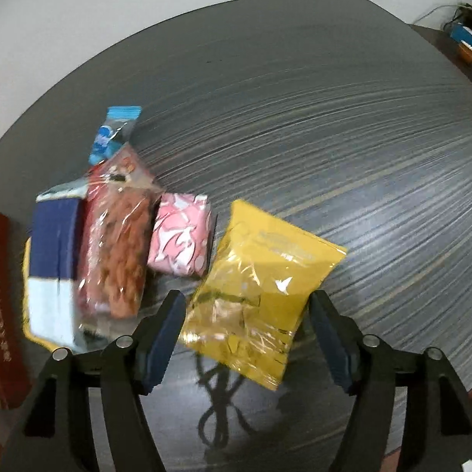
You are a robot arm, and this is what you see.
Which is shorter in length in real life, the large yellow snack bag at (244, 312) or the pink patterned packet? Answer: The pink patterned packet.
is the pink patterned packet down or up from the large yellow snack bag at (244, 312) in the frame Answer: Up.
